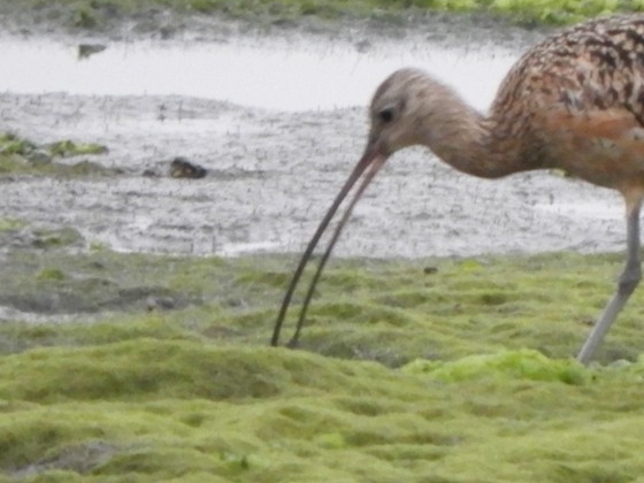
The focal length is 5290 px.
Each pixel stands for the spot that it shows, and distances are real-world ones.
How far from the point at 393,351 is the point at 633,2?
17347mm

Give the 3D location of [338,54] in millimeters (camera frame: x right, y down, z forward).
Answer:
(104, -1168, 33074)

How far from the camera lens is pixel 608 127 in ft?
56.5

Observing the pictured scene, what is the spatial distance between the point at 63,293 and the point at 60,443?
5.93 meters

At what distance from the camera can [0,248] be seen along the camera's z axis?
21.4 meters

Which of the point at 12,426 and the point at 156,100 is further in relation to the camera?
the point at 156,100

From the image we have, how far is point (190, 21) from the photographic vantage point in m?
34.4

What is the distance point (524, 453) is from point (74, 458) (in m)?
1.29

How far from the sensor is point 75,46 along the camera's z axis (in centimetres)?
3281

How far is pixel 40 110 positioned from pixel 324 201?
435 cm

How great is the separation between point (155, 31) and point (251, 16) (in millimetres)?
1158

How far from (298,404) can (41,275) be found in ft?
17.7

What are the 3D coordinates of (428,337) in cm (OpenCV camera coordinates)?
(36, 32, 1768)

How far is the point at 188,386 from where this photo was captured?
1527cm

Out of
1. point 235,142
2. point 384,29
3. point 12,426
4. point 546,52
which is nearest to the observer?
point 12,426

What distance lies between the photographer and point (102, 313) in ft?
63.3

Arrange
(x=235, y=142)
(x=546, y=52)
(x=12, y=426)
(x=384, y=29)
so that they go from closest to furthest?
(x=12, y=426) → (x=546, y=52) → (x=235, y=142) → (x=384, y=29)

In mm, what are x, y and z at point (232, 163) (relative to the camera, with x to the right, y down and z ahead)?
(-440, -383, 26148)

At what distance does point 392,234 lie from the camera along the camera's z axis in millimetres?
23282

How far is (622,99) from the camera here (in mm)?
17199

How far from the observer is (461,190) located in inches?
993

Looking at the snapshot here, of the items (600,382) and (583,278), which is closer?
(600,382)
